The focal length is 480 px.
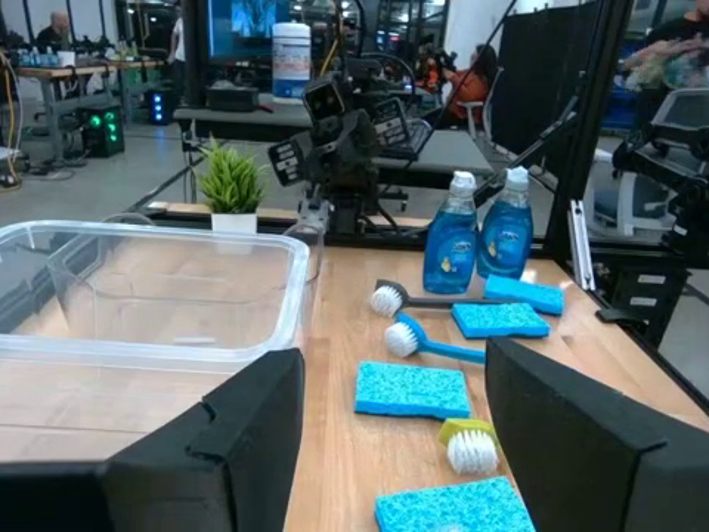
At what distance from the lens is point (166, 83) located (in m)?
5.120

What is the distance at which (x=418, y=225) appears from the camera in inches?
35.40

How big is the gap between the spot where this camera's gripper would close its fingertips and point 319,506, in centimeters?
27.4

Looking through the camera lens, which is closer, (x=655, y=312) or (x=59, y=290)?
(x=59, y=290)

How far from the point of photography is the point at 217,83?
1165 millimetres

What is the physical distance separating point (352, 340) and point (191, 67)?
87.2cm

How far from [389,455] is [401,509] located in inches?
2.55

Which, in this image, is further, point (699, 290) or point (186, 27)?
point (699, 290)

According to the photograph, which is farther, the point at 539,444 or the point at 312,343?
the point at 312,343

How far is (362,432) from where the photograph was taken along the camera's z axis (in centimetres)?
40.8

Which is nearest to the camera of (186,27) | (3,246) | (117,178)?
(3,246)

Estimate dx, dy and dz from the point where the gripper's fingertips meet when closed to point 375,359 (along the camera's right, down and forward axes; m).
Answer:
(0.015, 0.079, 0.399)

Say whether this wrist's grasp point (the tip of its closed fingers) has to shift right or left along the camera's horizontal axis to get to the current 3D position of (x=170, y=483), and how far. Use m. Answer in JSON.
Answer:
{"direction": "left", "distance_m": 0.026}

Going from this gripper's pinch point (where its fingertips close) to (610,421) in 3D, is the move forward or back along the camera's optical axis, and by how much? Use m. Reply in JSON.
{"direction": "back", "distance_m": 0.044}

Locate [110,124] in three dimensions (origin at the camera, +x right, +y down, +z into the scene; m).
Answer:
(-2.468, -1.423, 4.768)

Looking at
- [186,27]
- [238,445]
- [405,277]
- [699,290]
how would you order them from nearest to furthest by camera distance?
[238,445] → [405,277] → [186,27] → [699,290]

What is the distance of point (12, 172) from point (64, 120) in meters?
0.919

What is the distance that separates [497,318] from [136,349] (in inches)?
17.15

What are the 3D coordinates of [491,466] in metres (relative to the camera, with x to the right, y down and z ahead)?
(0.103, 0.151, 0.360)

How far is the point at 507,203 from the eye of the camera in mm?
681

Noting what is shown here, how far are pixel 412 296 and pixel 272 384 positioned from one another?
0.578m

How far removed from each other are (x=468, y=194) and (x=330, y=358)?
0.266 metres

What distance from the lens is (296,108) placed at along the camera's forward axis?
128.6 cm

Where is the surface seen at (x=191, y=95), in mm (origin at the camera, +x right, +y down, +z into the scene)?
(-395, -413, 1151)

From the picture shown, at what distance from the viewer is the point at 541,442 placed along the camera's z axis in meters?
0.081

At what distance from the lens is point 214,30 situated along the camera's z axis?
108.6 centimetres

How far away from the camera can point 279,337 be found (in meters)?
0.269
